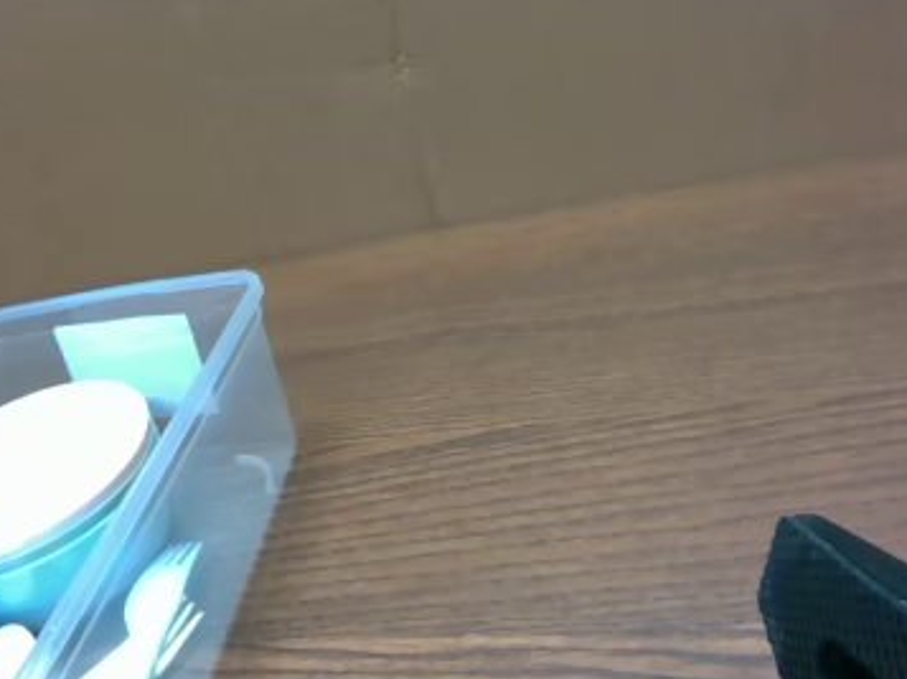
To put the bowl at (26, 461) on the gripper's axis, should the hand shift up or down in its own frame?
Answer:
In the gripper frame, pointing straight at the bowl at (26, 461) requires the gripper to move down.
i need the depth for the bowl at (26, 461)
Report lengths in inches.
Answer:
Relative to the camera, the bowl at (26, 461) sits at a depth of 14.7 inches.
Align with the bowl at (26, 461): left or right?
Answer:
Relative to the gripper, the bowl at (26, 461) is on the left.
